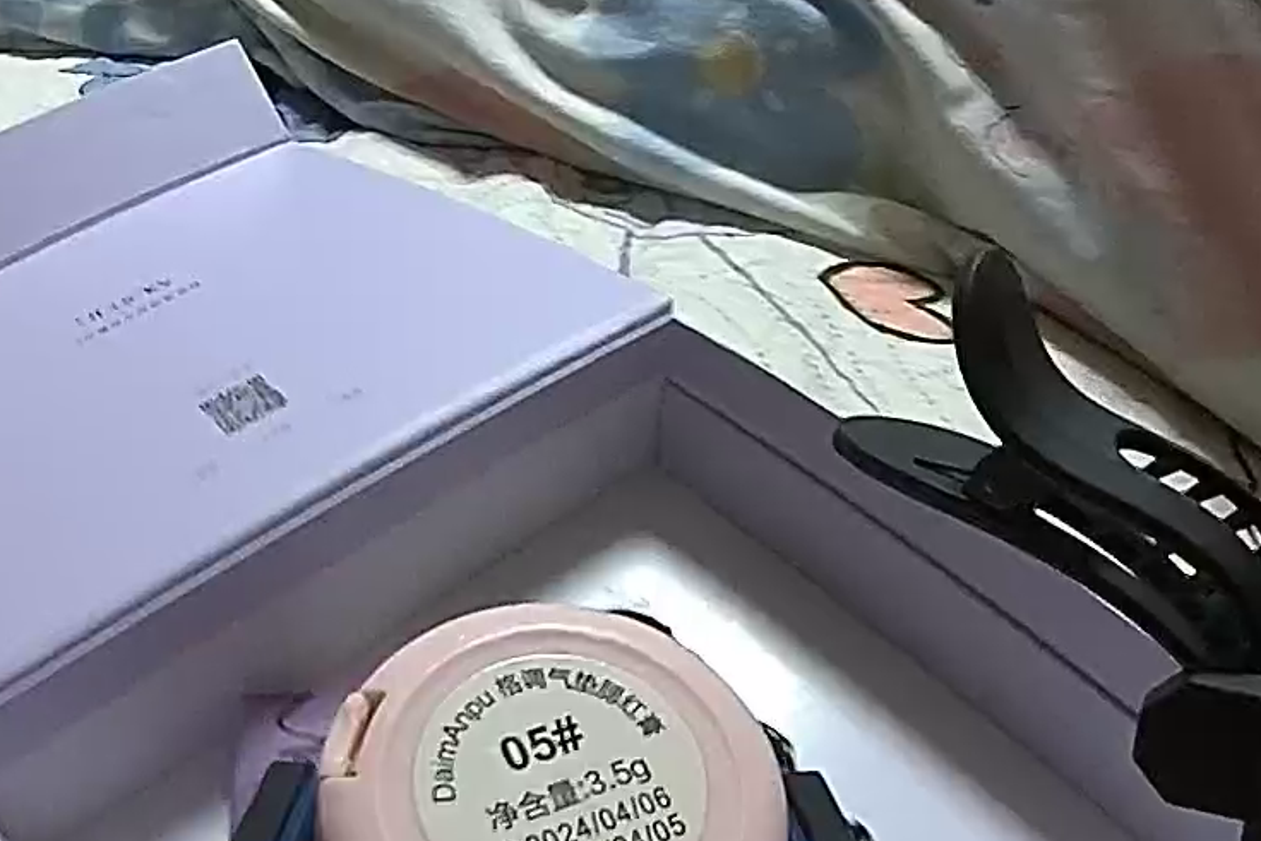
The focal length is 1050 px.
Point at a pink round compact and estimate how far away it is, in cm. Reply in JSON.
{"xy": [554, 809], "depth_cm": 9.9}
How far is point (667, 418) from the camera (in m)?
0.304
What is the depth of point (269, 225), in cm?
34.7
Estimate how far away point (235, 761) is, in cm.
24.6
